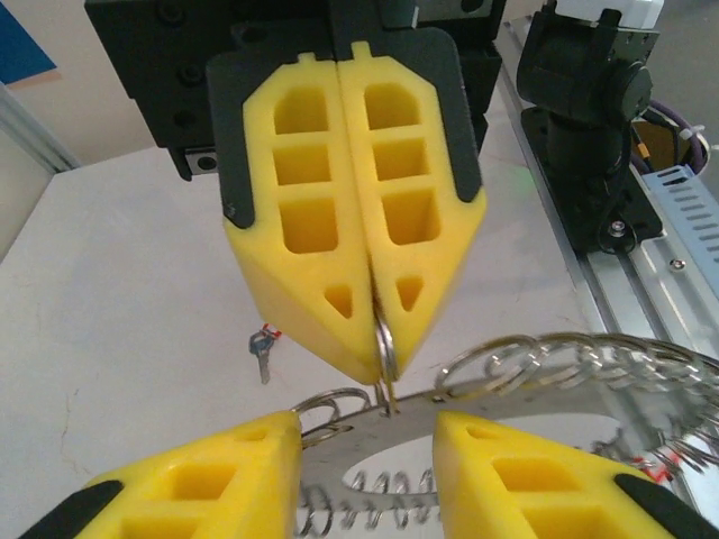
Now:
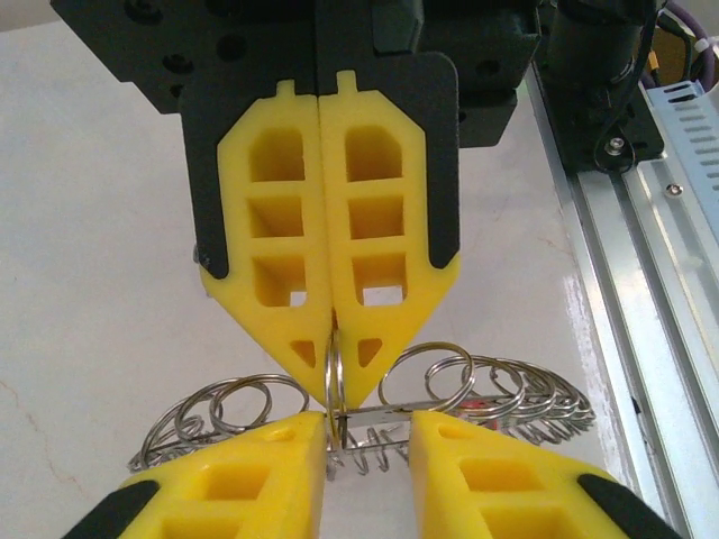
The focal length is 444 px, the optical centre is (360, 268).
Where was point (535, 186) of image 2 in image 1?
[549, 269]
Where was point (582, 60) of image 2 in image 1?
[577, 157]
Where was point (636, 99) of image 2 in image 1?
[631, 185]
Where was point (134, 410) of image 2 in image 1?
hidden
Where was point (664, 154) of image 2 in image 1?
[664, 232]
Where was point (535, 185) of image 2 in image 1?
[549, 268]
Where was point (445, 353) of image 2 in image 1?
hidden
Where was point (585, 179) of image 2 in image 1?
[595, 259]
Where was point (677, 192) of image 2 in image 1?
[681, 266]
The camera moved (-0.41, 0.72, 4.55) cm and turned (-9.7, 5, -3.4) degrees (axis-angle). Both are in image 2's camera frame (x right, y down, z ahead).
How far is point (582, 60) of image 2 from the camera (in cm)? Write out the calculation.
Match in image 1: (577, 157)
Lens distortion: small
Without the rotation = (577, 157) rotated by (9.7, -5, 3.4) degrees = (550, 92)
Parallax in x = 550 - 582 = -32 px
Pixels from centre = 550 - 360 = 190 px
Depth = (focal length × move right - pixels from centre × move ahead) / parallax = (444 × (-0.41) - 190 × 4.55) / (-32) = (-182.04 - 864.5) / (-32) = -1046.54 / (-32) = 32.7 cm
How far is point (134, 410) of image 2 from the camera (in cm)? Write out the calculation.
Match in image 1: hidden, so can't triangulate
Estimated depth ≈ 30.8 cm
